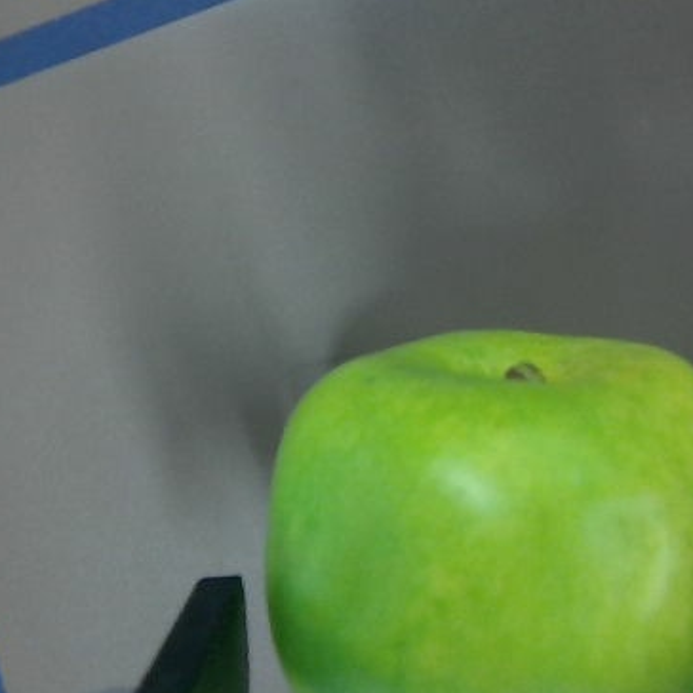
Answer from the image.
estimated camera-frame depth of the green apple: 11.3 centimeters.
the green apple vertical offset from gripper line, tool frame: 2.8 centimeters up.
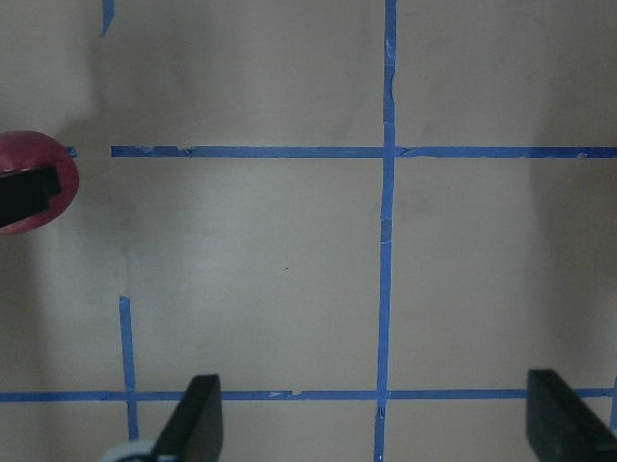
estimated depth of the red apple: 34.7 centimeters.
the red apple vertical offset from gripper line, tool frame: 7.2 centimeters up.
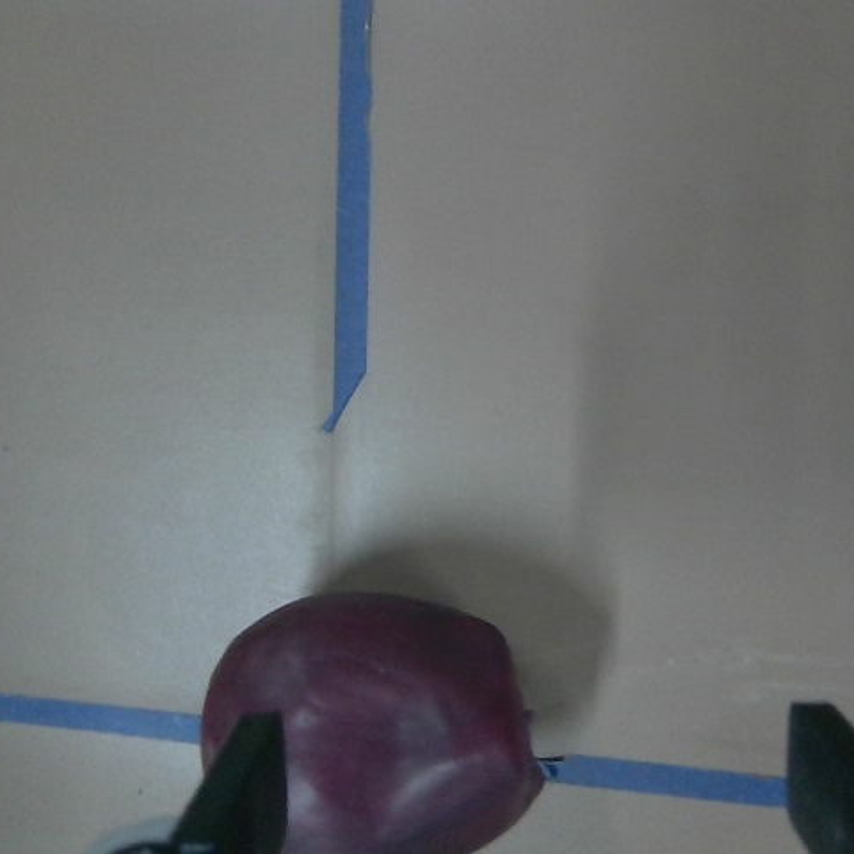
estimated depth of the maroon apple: 19.8 centimeters.
